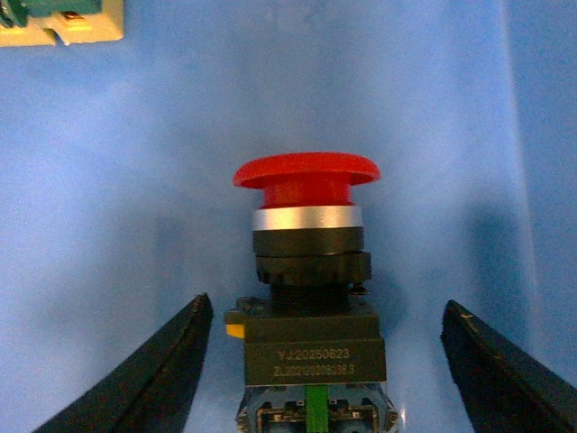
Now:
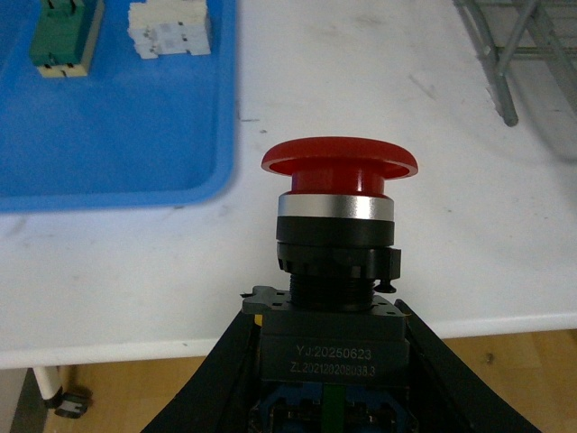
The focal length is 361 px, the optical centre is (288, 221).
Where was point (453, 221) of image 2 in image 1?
out of view
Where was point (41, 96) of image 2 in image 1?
out of view
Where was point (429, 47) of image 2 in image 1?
out of view
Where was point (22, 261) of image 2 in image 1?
out of view
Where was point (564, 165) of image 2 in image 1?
out of view
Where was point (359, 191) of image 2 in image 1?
moved
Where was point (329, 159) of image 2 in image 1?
moved
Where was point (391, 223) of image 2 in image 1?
on the gripper
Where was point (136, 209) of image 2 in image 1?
out of view
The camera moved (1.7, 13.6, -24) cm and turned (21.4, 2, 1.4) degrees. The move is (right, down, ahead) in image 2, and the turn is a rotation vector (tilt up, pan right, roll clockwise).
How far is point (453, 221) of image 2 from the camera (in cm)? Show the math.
Same point in image 1: out of view, so can't triangulate
Depth by eye ≈ 30.4 cm
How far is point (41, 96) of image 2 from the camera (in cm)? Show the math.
Same point in image 1: out of view, so can't triangulate
Depth by eye ≈ 35.8 cm
